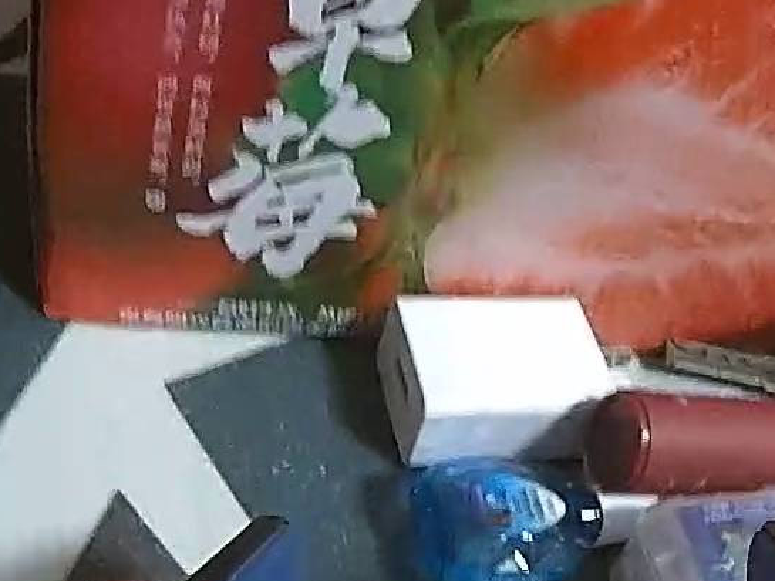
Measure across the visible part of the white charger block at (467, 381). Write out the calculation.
Physical size ≈ 5.5 cm
Edges: (378, 381), (619, 381)
Size in the image = 619 − 378 = 241 px
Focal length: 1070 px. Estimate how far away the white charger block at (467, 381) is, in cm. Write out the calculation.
Distance = focal length × physical size / size in the image = 1070 × 5.5 / 241 = 24.4 cm
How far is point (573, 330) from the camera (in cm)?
25.3
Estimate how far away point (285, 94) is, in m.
0.206
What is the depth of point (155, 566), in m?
0.198
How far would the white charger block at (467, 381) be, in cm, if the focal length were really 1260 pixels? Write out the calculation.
Distance = focal length × physical size / size in the image = 1260 × 5.5 / 241 = 28.8 cm
